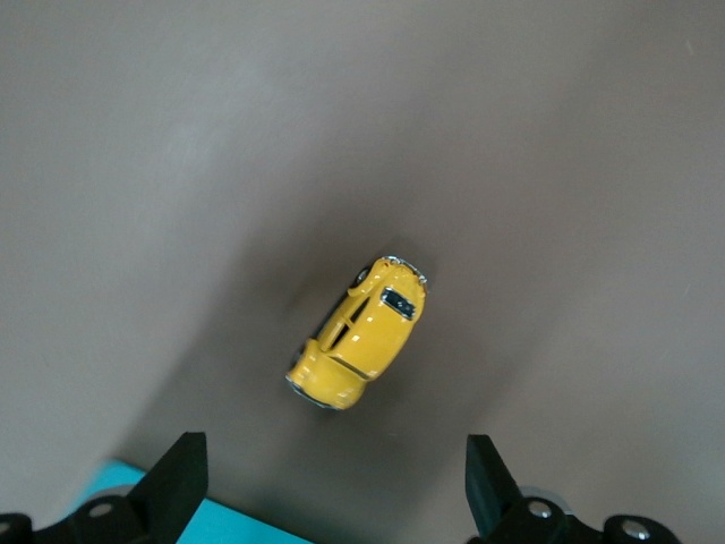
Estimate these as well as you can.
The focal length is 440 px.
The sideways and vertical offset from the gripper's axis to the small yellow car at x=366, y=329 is 10 millimeters right and 22 millimeters up.
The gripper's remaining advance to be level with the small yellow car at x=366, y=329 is 103 millimeters.
